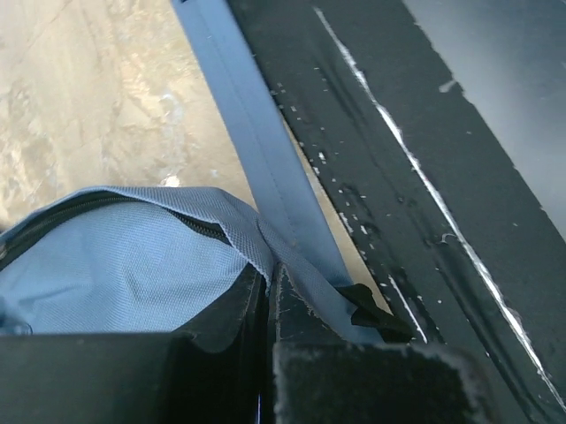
[request] What's farther from the viewpoint: the strap near (257, 142) or the bag near (116, 275)?
[reply] the strap
[request] Find the depth of the spot at (67, 65). A rough figure will do.
[reply] 34 cm
[request] Is the separation between the spot at (529, 177) and the camera under 49 cm? Return a boolean.
[reply] true
